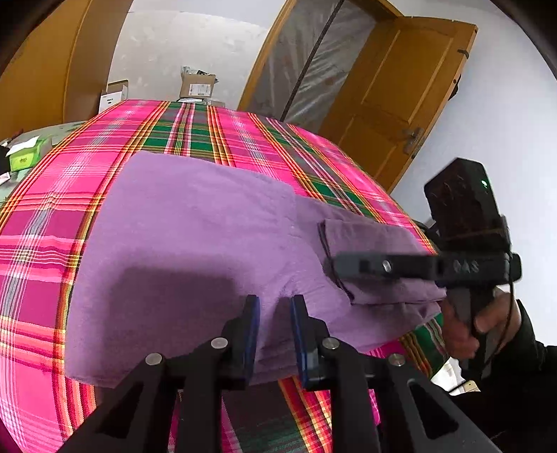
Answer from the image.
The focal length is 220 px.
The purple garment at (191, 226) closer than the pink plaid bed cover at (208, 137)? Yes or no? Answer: yes
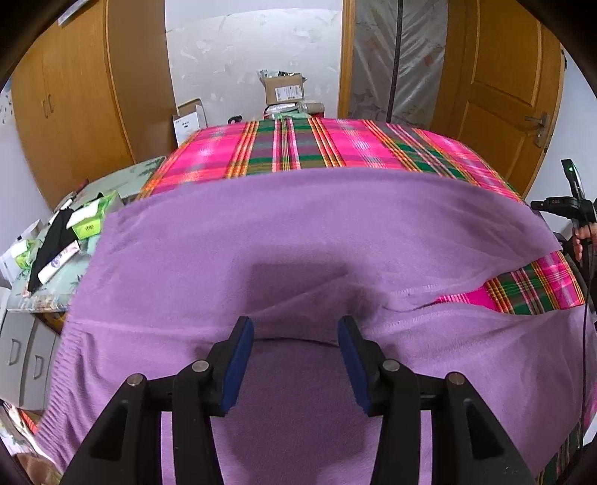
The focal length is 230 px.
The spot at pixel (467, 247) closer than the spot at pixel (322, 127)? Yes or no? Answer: yes
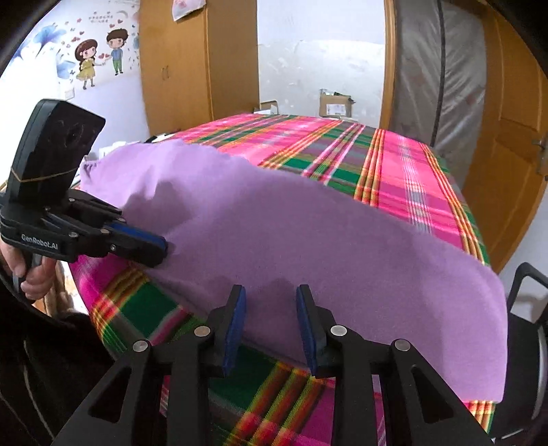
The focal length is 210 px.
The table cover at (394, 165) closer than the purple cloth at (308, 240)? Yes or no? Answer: no
